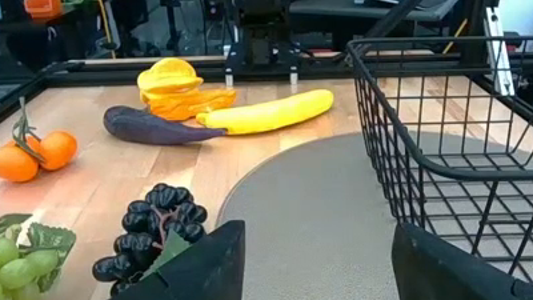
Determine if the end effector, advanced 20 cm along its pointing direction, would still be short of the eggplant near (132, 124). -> yep
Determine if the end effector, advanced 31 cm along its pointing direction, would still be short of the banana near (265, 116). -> yep
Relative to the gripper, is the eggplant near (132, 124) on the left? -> yep
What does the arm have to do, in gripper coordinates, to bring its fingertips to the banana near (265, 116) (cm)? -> It's 3.2 cm to the left, 6.7 cm down and 42.4 cm forward.
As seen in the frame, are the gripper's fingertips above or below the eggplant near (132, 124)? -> The gripper's fingertips appear below the eggplant near (132, 124) in the frame.
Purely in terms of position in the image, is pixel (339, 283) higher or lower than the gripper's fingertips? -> Pixel (339, 283) is lower in the image.
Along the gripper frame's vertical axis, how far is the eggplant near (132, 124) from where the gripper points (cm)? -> The gripper should go 7.1 cm down.
